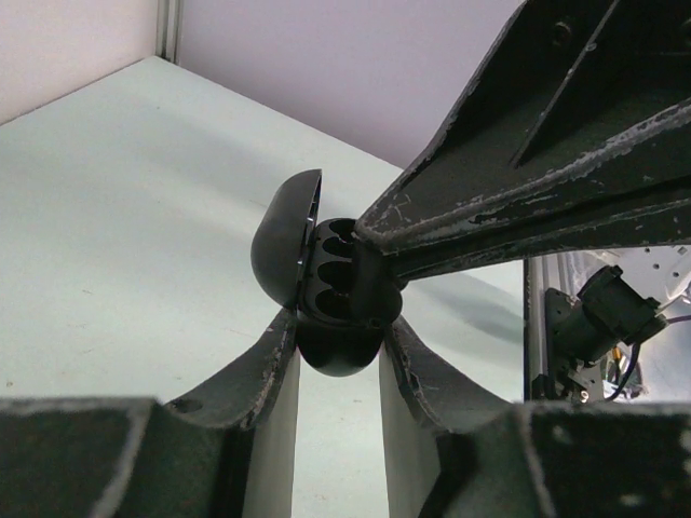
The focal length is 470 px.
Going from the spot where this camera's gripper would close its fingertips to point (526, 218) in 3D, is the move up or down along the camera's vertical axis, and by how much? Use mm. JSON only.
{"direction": "up", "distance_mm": 27}

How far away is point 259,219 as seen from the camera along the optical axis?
59.9 centimetres

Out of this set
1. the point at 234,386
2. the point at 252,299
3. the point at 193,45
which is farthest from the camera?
the point at 193,45

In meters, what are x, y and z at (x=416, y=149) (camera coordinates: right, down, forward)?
(0.128, -0.198, 0.841)

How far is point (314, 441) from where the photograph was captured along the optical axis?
1.366 feet

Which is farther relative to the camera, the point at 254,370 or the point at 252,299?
the point at 252,299

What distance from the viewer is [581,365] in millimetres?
577

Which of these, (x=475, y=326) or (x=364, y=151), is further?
(x=364, y=151)

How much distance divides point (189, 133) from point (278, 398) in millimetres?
669

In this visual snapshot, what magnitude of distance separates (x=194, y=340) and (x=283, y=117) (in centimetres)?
47.4

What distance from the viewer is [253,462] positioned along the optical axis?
0.200ft

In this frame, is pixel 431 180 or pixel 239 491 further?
pixel 431 180

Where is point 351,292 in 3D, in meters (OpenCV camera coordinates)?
(0.002, 0.009, 0.119)

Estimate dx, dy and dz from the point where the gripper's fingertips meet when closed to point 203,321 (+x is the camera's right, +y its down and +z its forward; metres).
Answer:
(-0.142, 0.043, 0.317)

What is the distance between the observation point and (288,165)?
70.3 centimetres

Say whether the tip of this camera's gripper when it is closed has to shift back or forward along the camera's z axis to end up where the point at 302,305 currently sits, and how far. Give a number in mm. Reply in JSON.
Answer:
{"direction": "back", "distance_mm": 31}

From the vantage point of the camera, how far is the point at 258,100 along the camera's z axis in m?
0.871

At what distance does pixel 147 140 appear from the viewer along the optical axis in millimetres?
635

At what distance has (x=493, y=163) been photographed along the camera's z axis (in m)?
0.101

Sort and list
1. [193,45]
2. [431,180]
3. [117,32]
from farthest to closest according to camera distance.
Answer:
[193,45] → [117,32] → [431,180]

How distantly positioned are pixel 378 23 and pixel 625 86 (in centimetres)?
71.8

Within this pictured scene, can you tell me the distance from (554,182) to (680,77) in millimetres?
36

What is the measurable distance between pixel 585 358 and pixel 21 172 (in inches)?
27.79

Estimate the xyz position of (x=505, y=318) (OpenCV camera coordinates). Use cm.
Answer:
(21.5, 8.1, 62.2)

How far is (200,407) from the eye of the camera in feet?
0.242

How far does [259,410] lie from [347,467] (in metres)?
0.376

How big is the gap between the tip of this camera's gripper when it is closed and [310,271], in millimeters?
33
